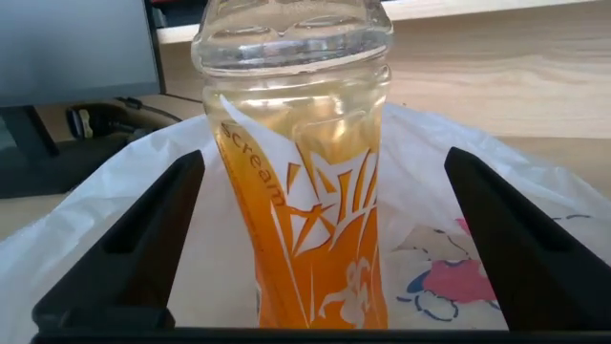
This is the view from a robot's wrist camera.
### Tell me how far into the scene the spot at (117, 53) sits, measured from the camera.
From the viewpoint of this photo, the spot at (117, 53) is 38.5 cm away.

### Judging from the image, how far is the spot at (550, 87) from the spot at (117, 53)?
The direct distance between the spot at (550, 87) and the spot at (117, 53) works out to 53.7 cm.

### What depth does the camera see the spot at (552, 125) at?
The spot at (552, 125) is at a depth of 39.4 cm.

